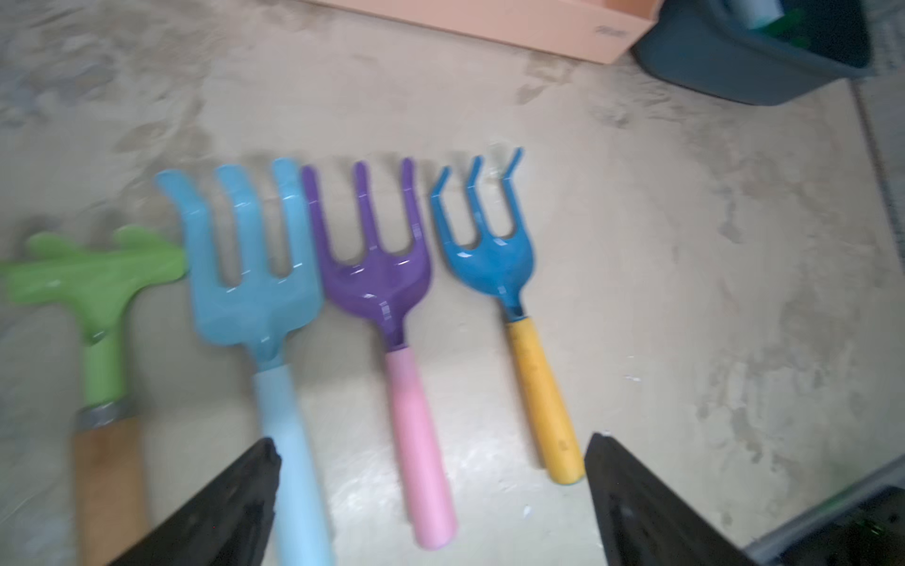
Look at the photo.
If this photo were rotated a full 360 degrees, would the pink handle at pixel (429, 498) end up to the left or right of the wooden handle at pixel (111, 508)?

right

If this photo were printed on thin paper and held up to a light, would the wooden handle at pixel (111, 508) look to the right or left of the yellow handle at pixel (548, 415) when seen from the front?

left

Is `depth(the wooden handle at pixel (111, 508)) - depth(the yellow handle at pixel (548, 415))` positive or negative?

negative

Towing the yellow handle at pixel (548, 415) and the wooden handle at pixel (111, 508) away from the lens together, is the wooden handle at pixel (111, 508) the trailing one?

yes

